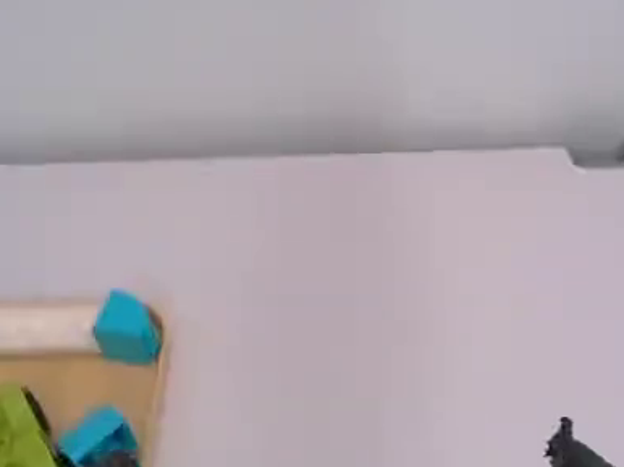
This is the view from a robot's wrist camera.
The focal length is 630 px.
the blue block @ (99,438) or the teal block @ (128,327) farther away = teal block
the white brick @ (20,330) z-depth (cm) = 39
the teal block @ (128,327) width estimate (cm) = 4
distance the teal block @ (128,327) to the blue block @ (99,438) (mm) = 71
